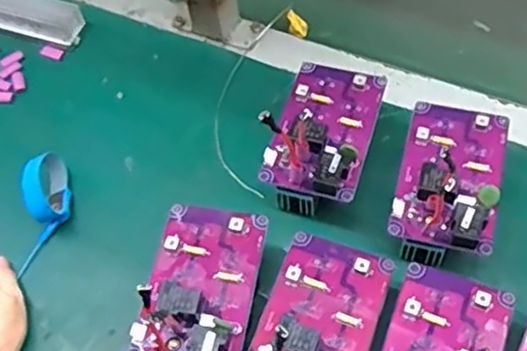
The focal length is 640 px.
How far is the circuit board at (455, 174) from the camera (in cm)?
56.2
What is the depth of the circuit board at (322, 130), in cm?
58.8
